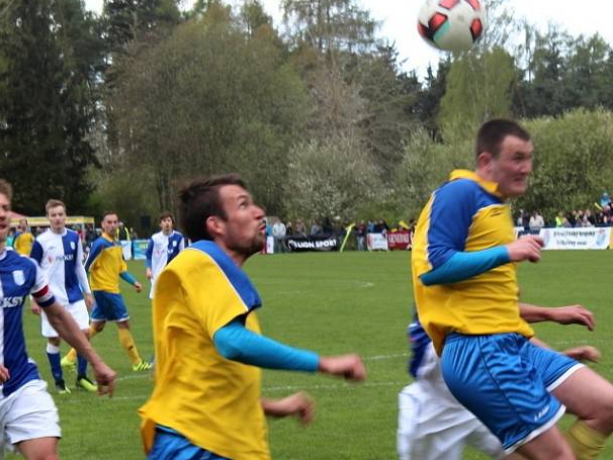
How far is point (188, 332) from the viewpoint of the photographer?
153 inches

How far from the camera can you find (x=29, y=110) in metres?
58.8

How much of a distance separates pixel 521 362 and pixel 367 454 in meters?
3.30

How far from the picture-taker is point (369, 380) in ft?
37.6

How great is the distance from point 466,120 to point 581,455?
57.2m

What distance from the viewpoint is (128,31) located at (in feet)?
248

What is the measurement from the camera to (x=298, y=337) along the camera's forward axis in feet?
51.5

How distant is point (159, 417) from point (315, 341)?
11266mm

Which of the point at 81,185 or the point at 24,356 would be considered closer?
the point at 24,356

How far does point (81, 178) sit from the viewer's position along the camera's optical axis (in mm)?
59946

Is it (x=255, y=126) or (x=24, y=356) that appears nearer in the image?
(x=24, y=356)

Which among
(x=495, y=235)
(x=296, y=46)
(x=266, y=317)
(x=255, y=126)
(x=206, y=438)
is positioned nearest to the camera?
(x=206, y=438)

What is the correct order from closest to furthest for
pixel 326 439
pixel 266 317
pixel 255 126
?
pixel 326 439 < pixel 266 317 < pixel 255 126

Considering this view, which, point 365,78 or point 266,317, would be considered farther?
point 365,78

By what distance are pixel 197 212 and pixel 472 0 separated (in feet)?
22.4

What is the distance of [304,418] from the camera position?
168 inches

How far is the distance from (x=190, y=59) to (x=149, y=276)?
39823 mm

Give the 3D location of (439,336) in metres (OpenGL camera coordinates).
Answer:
(0.59, -0.47, -5.03)

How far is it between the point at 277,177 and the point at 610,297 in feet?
123

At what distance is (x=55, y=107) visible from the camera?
59606mm

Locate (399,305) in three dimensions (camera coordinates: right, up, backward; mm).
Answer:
(1615, -1324, -19867)

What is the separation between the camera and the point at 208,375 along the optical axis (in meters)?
3.88

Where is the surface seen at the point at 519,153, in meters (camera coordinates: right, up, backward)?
(0.96, 0.35, -5.13)
